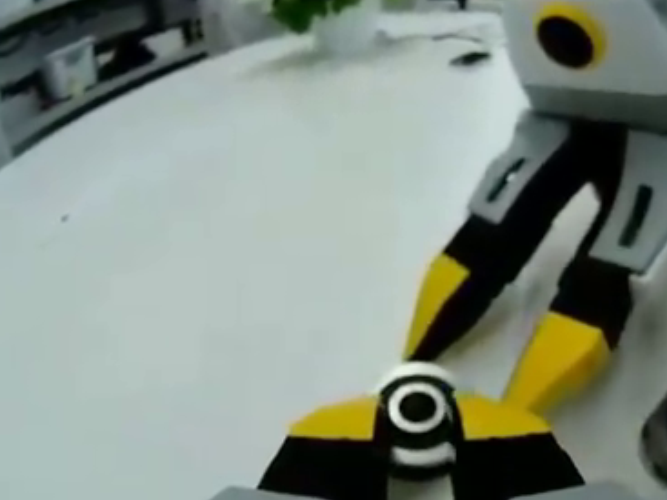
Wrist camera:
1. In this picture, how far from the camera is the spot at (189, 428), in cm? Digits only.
14.8
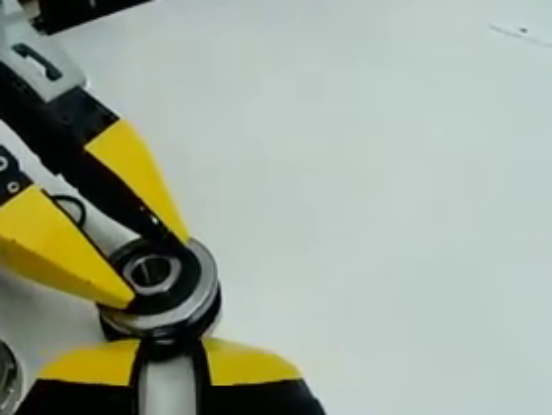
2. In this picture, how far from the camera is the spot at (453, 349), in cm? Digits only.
12.1
